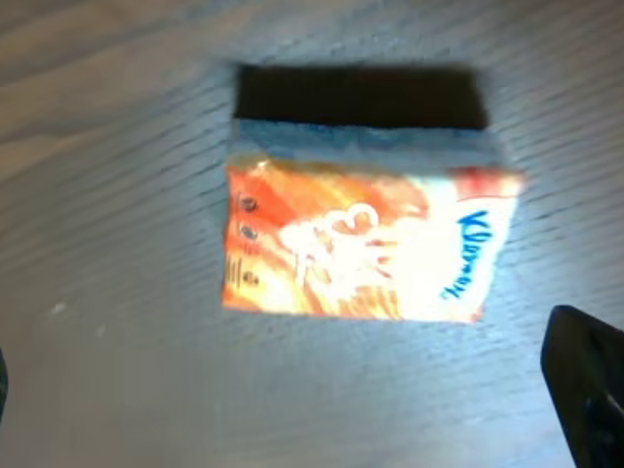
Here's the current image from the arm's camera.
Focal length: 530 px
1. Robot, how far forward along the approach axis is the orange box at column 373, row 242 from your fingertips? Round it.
0.05 m along the approach axis.
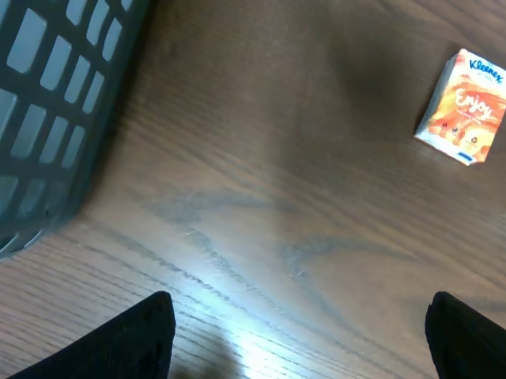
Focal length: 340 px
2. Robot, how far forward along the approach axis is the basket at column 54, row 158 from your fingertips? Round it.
0.11 m along the approach axis.
